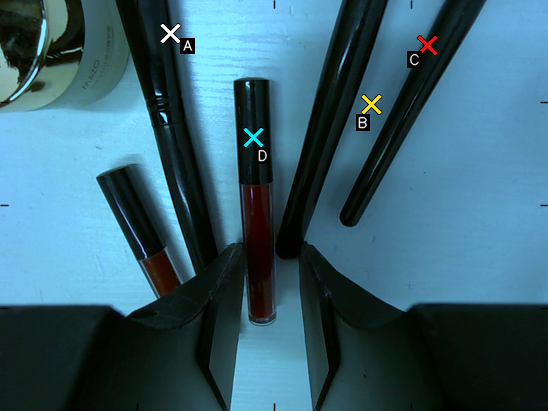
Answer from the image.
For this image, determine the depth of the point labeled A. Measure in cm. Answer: 11.9 cm.
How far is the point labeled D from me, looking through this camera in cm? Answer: 12.4 cm.
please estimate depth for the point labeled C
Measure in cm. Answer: 11.7 cm.
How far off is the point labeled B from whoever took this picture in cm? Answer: 12.8 cm.
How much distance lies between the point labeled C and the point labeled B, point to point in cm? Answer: 2.7 cm.
